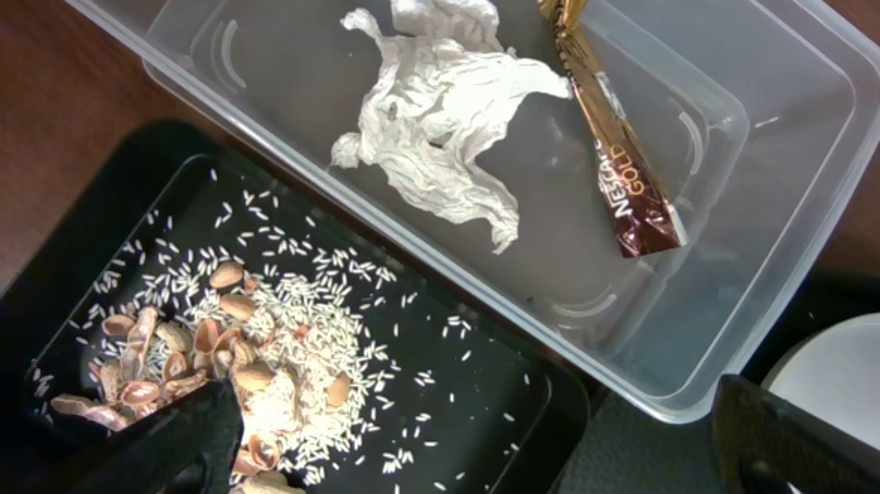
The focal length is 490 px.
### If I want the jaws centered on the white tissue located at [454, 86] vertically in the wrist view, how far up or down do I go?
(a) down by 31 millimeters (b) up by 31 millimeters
(b)

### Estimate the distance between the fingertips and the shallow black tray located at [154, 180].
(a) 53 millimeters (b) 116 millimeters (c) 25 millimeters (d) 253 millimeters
(d)

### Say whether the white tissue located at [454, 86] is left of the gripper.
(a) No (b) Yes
(b)

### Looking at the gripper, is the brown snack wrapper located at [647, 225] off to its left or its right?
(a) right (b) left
(a)

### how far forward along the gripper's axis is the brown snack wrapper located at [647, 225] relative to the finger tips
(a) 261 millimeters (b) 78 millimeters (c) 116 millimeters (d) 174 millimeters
(d)

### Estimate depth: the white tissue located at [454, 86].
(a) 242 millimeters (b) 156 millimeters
(a)

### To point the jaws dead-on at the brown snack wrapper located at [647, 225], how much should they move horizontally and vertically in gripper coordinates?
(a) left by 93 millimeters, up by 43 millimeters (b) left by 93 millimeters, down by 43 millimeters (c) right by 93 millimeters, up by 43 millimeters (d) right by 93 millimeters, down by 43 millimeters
(d)

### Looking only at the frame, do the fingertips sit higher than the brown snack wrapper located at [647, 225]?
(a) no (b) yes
(a)

